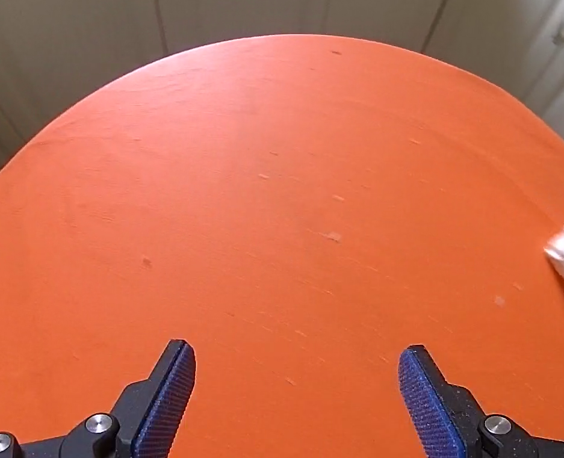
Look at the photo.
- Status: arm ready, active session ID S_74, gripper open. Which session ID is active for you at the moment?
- S_74
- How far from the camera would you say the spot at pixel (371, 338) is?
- 23.2 cm.
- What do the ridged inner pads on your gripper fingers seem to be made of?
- They look like they're made of rubber or a soft plastic.
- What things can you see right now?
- I can see an orange table surface, two dark gripper fingers with blue pads, part of a white object at the right edge, and greyish panels in the background.
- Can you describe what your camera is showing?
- Your two gripper fingers reach over a mostly bare, round-edged orange surface with a few small marks on it, with a white object just peeking in at the right edge and greyish panels behind.
